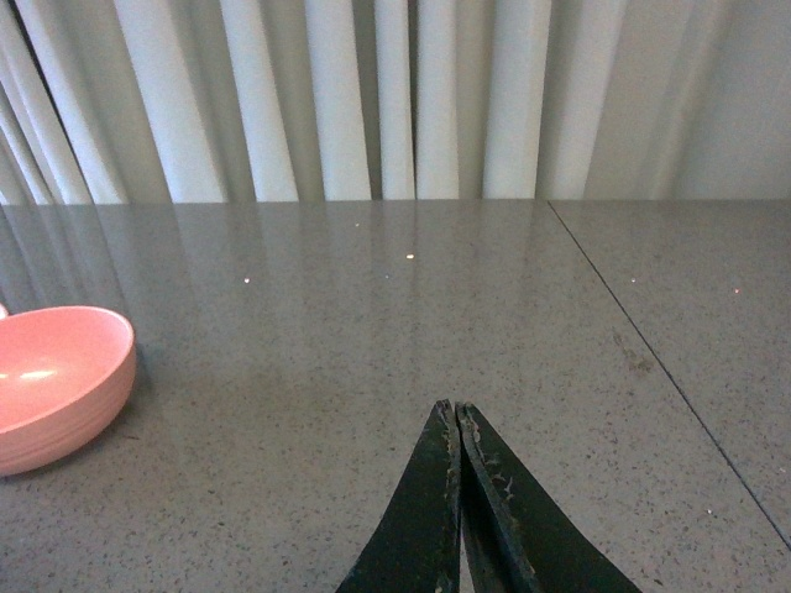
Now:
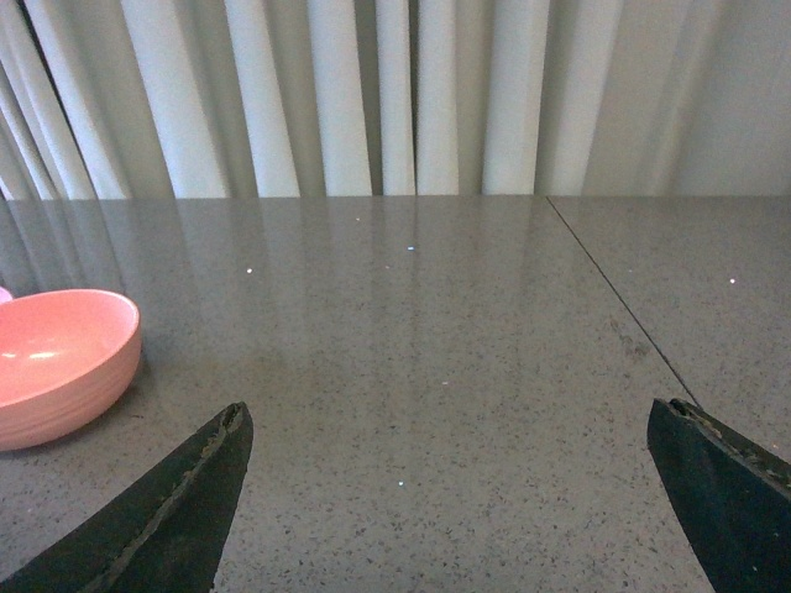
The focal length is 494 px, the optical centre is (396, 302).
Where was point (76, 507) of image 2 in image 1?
[69, 536]
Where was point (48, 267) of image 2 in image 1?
[45, 276]
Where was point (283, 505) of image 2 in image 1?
[281, 534]
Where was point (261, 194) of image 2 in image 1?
[259, 199]
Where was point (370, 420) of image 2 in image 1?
[369, 441]
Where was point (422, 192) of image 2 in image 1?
[421, 196]
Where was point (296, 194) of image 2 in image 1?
[294, 199]
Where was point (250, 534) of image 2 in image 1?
[247, 565]
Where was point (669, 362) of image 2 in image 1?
[673, 378]
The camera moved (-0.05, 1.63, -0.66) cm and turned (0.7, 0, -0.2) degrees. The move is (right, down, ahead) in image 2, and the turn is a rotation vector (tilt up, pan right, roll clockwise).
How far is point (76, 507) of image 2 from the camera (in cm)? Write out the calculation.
Same point in image 1: (69, 536)
Lens distortion: small
Without the rotation = (69, 536) rotated by (-0.7, 0, 0.2) degrees = (66, 542)
Parallax in y = 542 − 507 = 35 px
Pixels from centre = 542 − 302 = 240 px
Depth = (focal length × move down − pixels from centre × move ahead) / parallax = (494 × 1.63 − 240 × (-0.66)) / 35 = (805.22 − (-158.4)) / 35 = 963.62 / 35 = 27.5 cm
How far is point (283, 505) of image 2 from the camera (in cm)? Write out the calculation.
Same point in image 1: (281, 534)
Lens distortion: small
Without the rotation = (281, 534) rotated by (-0.7, 0, 0.2) degrees = (280, 541)
Parallax in y = 541 − 505 = 36 px
Pixels from centre = 541 − 302 = 239 px
Depth = (focal length × move down − pixels from centre × move ahead) / parallax = (494 × 1.63 − 239 × (-0.66)) / 36 = (805.22 − (-157.74)) / 36 = 962.96 / 36 = 26.7 cm
